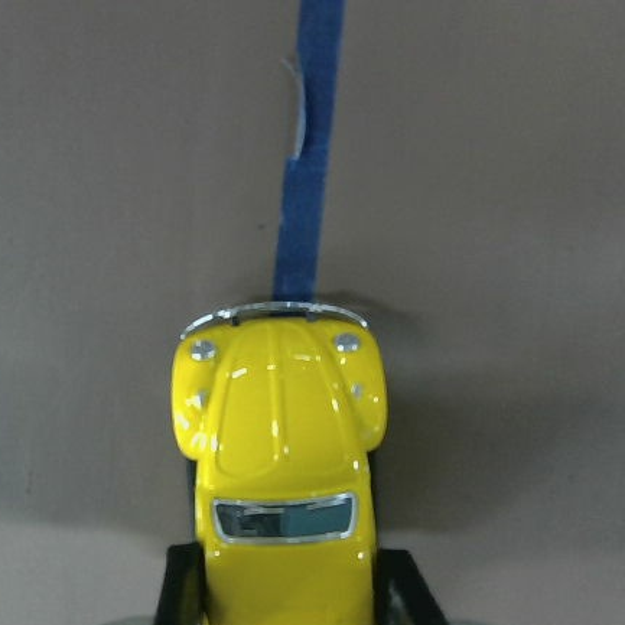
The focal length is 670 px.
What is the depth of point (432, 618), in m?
0.123
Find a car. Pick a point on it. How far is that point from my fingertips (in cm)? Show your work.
Where the fingertips would meet: at (287, 588), depth ≈ 16.0 cm
Car: at (279, 383), depth ≈ 14.3 cm
Ahead = object depth - fingertip depth = 14.3 - 16.0 = -1.7 cm
Right of the fingertips ≈ -0.3 cm
Down from the fingertips ≈ -5.0 cm
Total distance = √(ahead² + right² + down²) = √((-1.7)² + (-0.3)² + (-5.0)²) = 5.3 cm
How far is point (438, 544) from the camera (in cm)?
16.7
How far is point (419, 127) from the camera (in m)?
0.149
